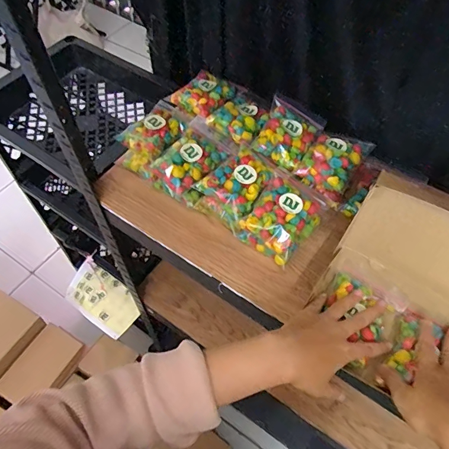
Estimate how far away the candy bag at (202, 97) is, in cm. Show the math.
Endpoints: (168, 100), (236, 88)
Actual span ≈ 10.7 cm
Apparent span = √((236 − 168)² + (100 − 88)²) = 69 px
Focal length ≈ 410 px
Distance = focal length × actual span / apparent span = 410 × 10.7 / 69 = 63.6 cm
